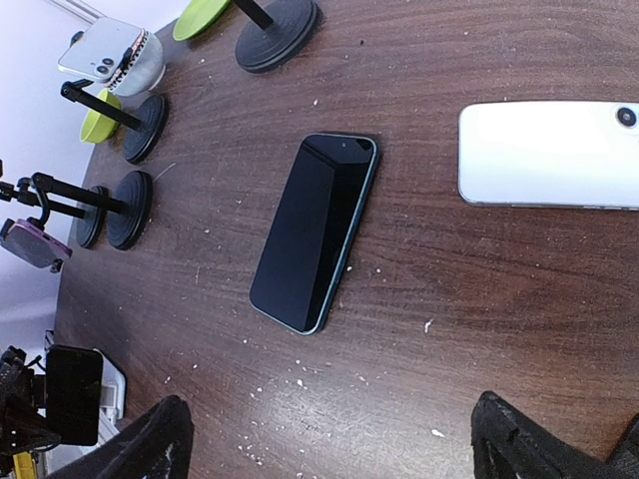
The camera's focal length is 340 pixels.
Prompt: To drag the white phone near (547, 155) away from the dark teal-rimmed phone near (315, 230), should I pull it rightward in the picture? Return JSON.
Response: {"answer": "yes"}

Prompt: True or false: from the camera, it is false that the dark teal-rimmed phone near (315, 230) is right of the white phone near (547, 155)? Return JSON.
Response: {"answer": "true"}

